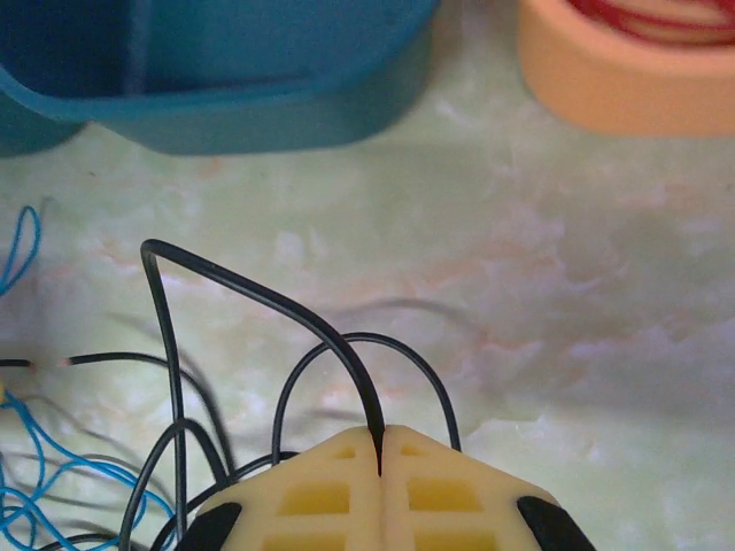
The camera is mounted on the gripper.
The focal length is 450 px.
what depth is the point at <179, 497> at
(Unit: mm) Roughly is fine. 177
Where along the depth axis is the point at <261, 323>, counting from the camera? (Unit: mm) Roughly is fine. 190
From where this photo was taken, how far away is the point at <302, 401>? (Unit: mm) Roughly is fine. 182
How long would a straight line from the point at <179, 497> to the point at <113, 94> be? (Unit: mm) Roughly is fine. 175
